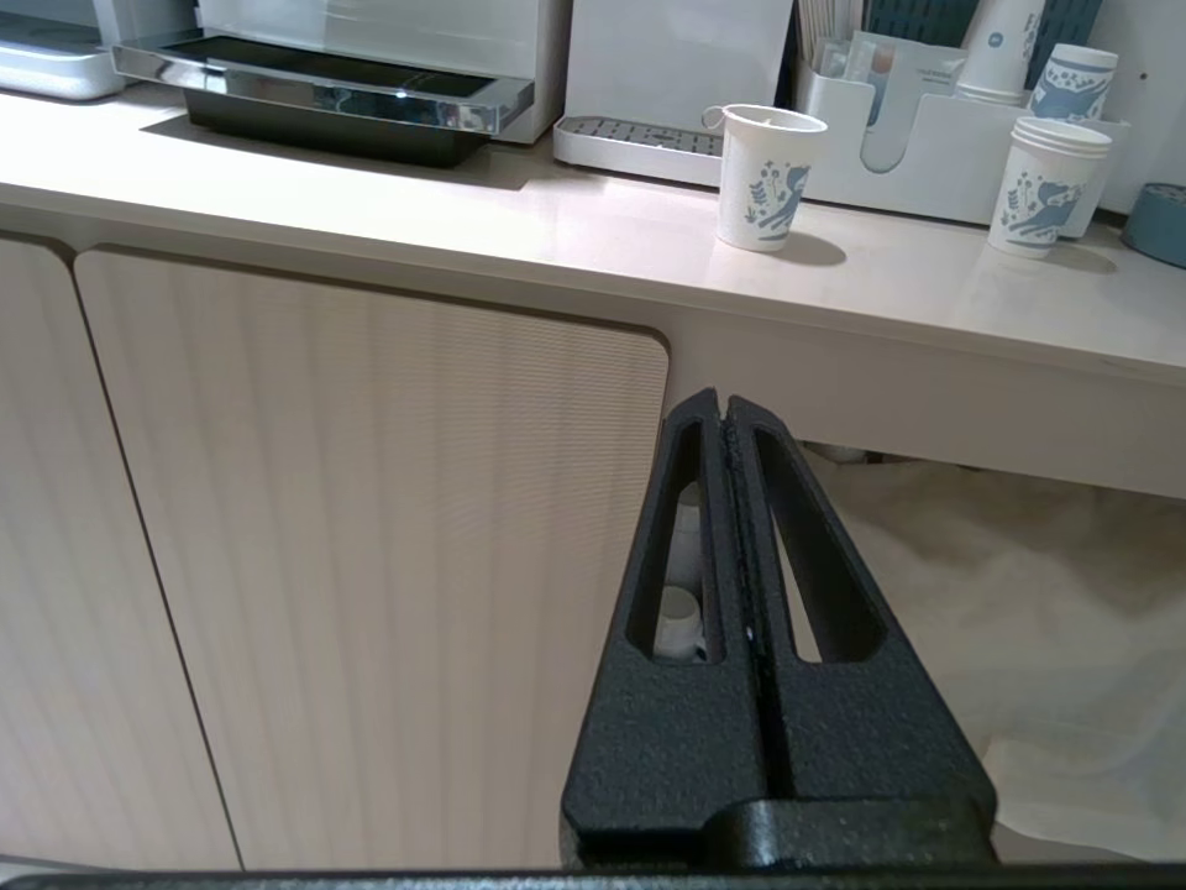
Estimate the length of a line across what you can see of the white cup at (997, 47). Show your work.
Actual size ~ 5.7 cm
Edge pixels: (965, 41), (1031, 54)
Size in the image = sqrt((1031 - 965)**2 + (54 - 41)**2) = 67 px
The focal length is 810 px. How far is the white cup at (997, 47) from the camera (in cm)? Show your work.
Distance from the camera = focal length * actual size / size in the image = 810 * 5.7 / 67 = 68.9 cm
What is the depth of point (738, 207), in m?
0.574
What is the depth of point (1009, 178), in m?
0.663
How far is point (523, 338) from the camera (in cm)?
53.8
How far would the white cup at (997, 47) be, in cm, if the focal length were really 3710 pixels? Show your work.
Distance from the camera = focal length * actual size / size in the image = 3710 * 5.7 / 67 = 315.6 cm
